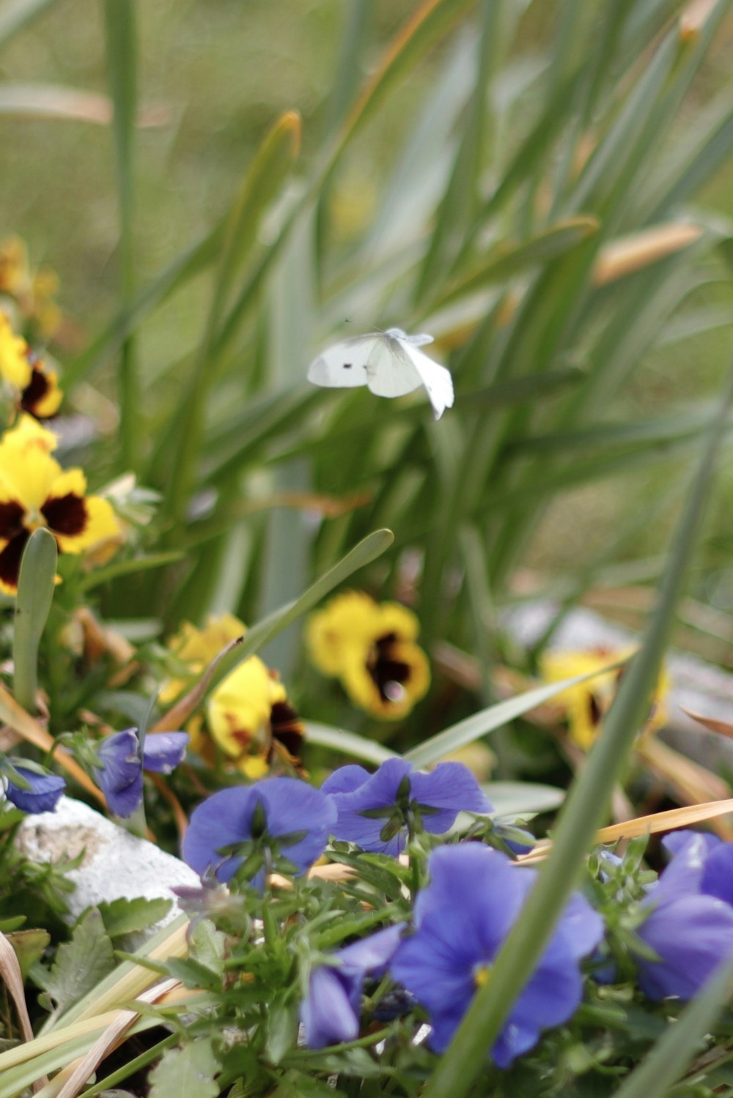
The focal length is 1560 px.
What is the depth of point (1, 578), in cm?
56.3
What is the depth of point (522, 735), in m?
0.804
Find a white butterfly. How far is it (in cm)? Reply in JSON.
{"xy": [385, 367], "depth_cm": 47.0}
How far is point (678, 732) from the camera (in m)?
0.829
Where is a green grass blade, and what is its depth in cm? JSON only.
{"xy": [230, 263], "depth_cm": 69.5}
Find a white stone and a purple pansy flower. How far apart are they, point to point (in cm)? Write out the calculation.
White stone: pixel (103, 856), depth ~ 53.9 cm
Purple pansy flower: pixel (476, 942), depth ~ 41.9 cm
Gap across the image ~ 12.0 cm
Depth gap = 53.9 - 41.9 = 12.0 cm
Distance = sqrt(gap across the image**2 + depth gap**2) = sqrt(12.0**2 + 12.0**2) = 17.0 cm
